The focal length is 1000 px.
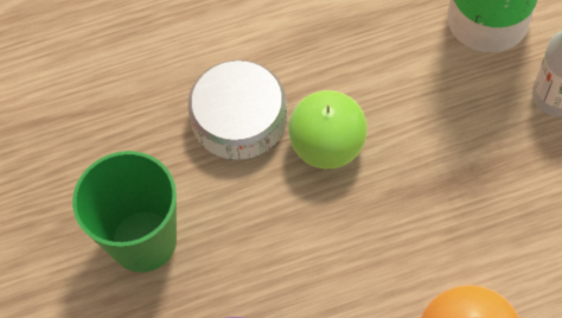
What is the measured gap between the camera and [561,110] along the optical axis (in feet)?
2.854

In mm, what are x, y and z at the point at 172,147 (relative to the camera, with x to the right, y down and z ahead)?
(-95, -10, 881)

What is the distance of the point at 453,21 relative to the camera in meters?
0.909

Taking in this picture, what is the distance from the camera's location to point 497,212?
33.10 inches

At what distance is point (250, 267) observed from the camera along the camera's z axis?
2.716ft

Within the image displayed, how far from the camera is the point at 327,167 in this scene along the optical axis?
841mm

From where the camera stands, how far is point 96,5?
3.121ft

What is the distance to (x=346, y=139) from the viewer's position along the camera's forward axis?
81.9 cm

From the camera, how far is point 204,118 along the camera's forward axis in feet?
2.797

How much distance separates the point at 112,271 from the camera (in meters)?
0.831
